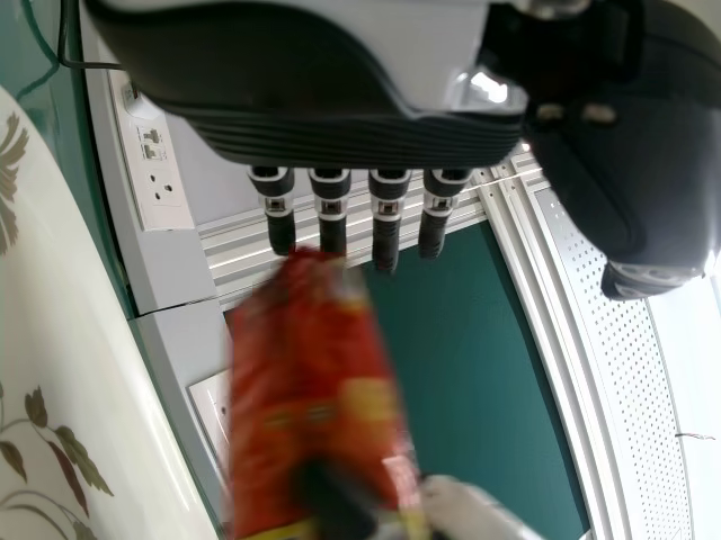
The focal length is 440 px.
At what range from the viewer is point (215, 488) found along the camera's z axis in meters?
0.345
